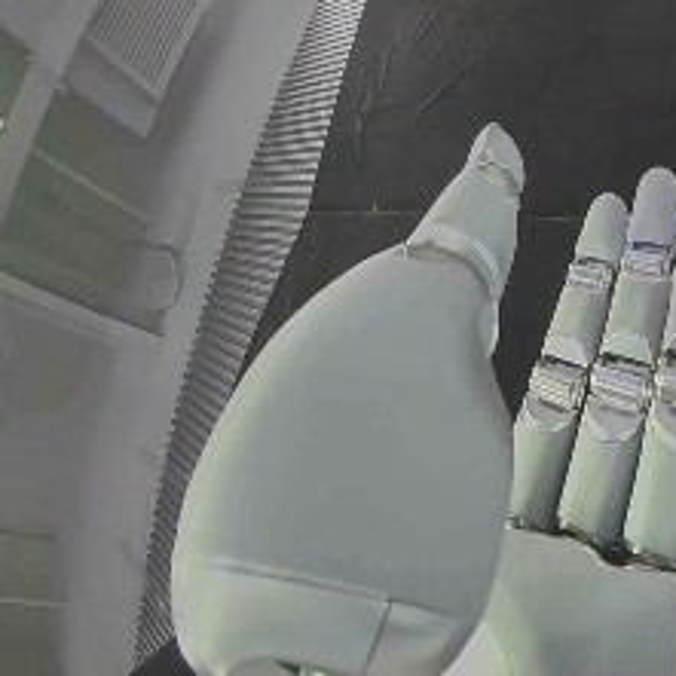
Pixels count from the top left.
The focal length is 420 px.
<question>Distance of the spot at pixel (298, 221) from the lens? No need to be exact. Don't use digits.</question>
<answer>One hundred thirty-five centimetres.</answer>
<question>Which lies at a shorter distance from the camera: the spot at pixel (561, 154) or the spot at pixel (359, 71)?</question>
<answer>The spot at pixel (561, 154).</answer>
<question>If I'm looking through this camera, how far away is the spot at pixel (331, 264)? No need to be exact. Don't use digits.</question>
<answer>One hundred sixteen centimetres.</answer>
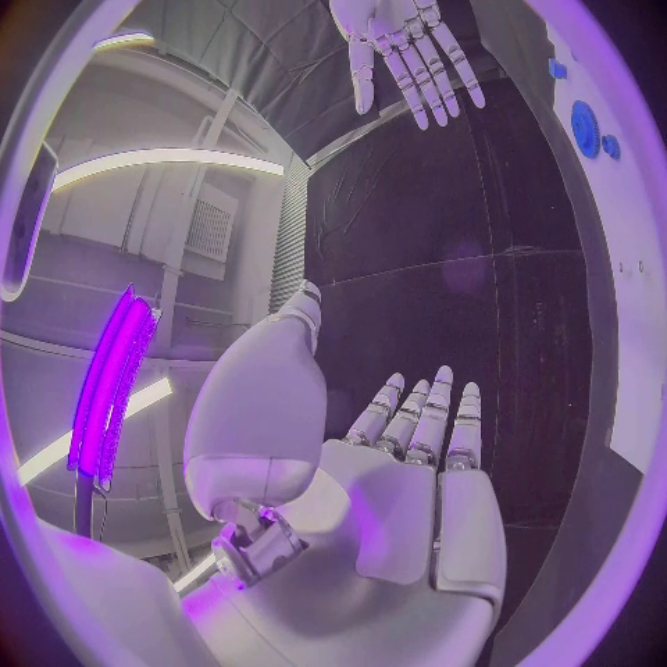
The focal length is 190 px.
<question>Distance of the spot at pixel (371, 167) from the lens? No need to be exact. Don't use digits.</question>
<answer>Eighty-nine centimetres.</answer>
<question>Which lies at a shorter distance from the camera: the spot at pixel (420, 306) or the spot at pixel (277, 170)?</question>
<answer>The spot at pixel (420, 306).</answer>
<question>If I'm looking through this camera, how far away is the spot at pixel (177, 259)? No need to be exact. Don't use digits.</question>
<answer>One hundred forty centimetres.</answer>
